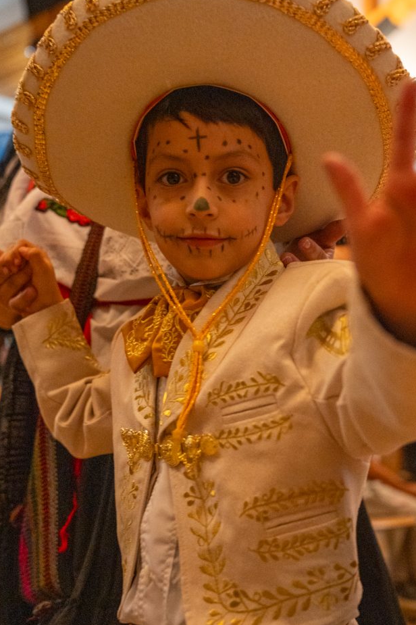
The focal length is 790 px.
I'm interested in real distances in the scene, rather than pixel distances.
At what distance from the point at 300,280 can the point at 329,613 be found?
0.36 metres

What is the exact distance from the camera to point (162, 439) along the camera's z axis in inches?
36.1

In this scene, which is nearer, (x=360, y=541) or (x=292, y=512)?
(x=292, y=512)

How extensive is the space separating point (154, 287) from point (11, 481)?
393 millimetres

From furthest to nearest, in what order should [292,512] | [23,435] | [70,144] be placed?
1. [23,435]
2. [70,144]
3. [292,512]

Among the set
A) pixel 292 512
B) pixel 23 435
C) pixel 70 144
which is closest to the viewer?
pixel 292 512

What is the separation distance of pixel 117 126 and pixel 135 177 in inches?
2.9

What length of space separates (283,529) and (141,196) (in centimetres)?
49

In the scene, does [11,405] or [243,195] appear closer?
[243,195]

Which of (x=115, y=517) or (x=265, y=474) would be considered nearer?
(x=265, y=474)

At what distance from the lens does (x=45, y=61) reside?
0.99 meters

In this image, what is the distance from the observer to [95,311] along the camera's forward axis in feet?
4.26

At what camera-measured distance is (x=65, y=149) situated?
111 cm

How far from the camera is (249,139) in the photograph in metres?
0.97

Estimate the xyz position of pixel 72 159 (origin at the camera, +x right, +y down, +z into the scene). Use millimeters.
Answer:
(-194, -220, 1122)

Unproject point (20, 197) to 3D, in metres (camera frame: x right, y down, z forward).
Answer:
(-0.35, -0.22, 1.47)

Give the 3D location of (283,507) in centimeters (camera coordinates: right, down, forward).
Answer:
(8, 21, 84)

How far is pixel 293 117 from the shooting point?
3.37 ft

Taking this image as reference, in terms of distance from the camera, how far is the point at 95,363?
1147 millimetres

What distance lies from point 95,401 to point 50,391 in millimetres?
74

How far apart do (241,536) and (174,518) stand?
9 cm

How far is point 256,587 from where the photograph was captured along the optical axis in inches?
32.7

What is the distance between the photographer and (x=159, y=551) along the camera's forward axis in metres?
0.89
